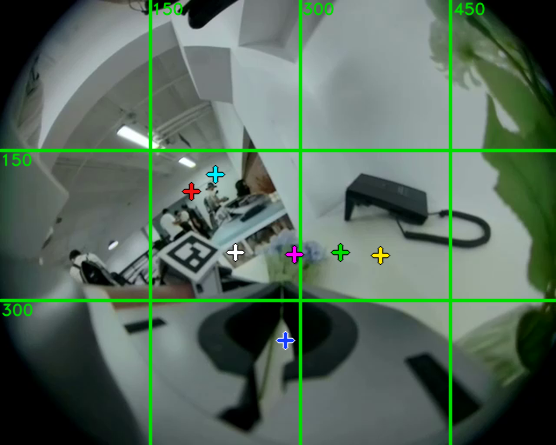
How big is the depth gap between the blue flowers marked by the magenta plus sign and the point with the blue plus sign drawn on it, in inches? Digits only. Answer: 3
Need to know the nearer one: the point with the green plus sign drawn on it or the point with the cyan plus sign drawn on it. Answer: point with the green plus sign drawn on it
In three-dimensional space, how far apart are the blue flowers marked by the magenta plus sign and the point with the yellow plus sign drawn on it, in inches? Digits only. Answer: 6
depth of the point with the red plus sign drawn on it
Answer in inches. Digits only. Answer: 182
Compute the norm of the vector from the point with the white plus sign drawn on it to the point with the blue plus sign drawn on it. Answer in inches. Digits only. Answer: 96
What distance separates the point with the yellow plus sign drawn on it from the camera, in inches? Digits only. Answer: 8
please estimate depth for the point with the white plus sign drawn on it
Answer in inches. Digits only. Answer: 94
